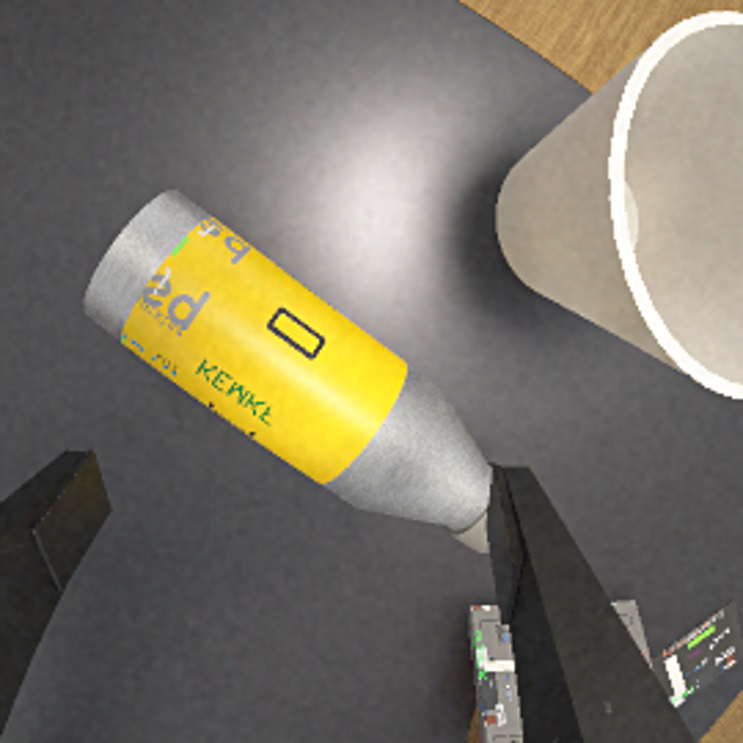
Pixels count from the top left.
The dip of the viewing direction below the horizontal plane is 77°.
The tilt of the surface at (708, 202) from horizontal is 83°.
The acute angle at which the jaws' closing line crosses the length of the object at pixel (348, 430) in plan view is 37°.
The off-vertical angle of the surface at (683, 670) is 90°.
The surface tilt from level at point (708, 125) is 83°.
